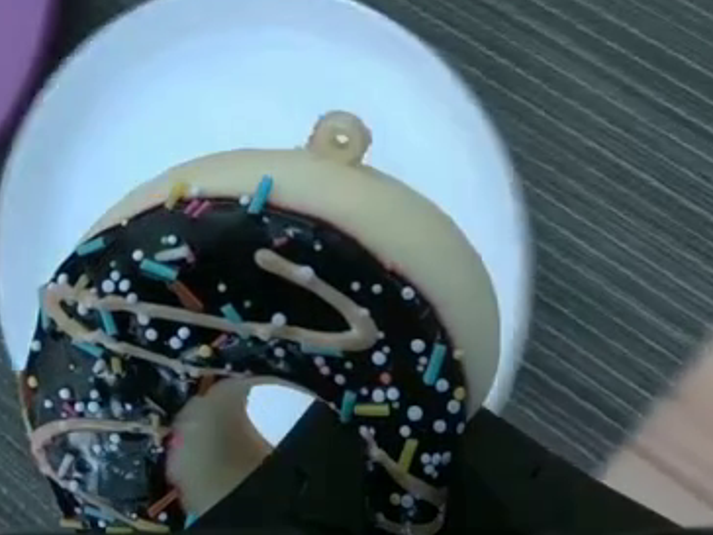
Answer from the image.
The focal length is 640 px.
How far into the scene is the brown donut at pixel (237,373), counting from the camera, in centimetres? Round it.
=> 9 cm
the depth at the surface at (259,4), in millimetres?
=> 212 mm
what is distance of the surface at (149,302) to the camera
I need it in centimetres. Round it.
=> 8 cm
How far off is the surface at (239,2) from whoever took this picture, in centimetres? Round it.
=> 21 cm
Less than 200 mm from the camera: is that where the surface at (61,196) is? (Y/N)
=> N
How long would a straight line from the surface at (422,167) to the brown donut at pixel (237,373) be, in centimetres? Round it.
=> 13 cm
